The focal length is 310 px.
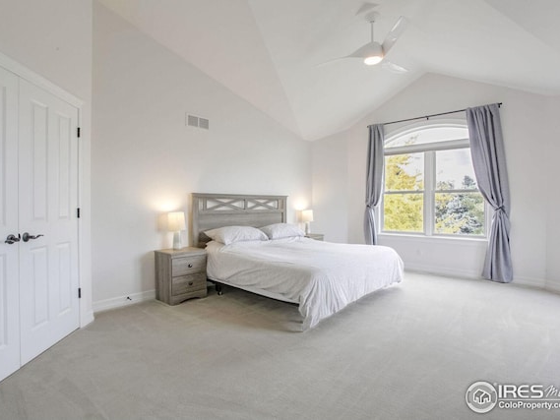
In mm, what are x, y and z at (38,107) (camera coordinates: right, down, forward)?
(-2067, -877, 2636)

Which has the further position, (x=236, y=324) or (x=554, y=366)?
(x=236, y=324)

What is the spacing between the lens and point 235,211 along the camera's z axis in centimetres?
530

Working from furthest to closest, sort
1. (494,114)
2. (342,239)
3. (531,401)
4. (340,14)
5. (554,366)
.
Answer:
(342,239)
(494,114)
(340,14)
(554,366)
(531,401)

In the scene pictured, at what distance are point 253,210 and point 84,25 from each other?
11.3 feet

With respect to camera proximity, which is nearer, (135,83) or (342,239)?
(135,83)

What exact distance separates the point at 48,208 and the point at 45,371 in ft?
4.39

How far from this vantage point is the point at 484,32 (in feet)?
11.7

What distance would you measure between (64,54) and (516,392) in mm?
4651

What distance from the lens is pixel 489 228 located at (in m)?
5.35

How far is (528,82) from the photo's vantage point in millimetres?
4520

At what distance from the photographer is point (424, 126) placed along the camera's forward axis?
5.88 metres

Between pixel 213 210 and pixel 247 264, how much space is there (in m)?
1.49

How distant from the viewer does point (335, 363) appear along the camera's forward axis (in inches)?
99.6

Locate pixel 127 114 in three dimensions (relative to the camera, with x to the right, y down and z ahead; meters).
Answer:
(-1.93, -1.21, 3.92)

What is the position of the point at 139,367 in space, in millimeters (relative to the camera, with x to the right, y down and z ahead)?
(-1097, 1225, 2416)

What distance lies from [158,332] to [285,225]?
9.93 feet

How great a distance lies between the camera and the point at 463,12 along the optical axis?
3369 millimetres

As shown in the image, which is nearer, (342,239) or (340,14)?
(340,14)

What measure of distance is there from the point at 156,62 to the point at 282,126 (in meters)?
2.74

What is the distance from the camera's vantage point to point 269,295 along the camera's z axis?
3.54m

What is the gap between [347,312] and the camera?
3736mm

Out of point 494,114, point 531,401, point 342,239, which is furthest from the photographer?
point 342,239
